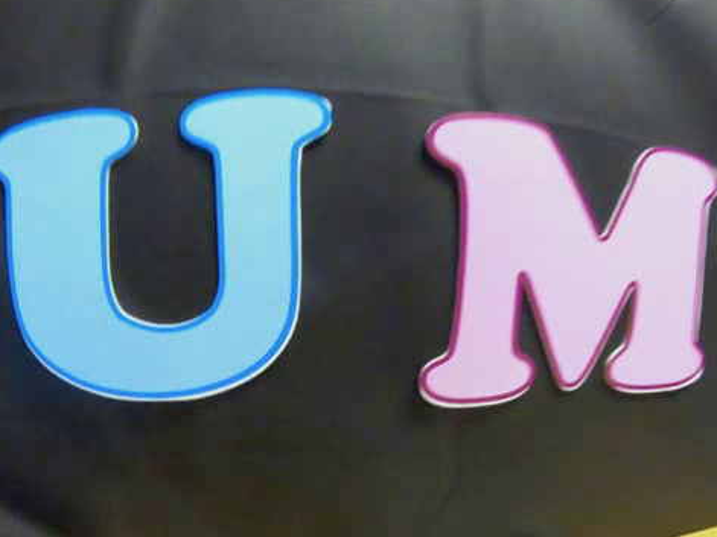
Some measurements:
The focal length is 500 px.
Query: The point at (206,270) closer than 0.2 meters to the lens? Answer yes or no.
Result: no
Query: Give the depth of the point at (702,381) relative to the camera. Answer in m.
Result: Close to 0.453 meters.
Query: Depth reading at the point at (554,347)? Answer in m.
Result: I'd estimate 0.433 meters.
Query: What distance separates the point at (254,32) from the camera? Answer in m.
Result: I'd estimate 0.413 meters.
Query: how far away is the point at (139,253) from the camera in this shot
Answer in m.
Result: Estimated at 0.400 meters.
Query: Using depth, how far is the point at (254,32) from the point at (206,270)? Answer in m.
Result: Around 0.264 meters.
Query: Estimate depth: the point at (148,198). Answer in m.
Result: Looks like 0.401 meters.
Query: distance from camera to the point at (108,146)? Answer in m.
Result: Close to 0.397 meters.
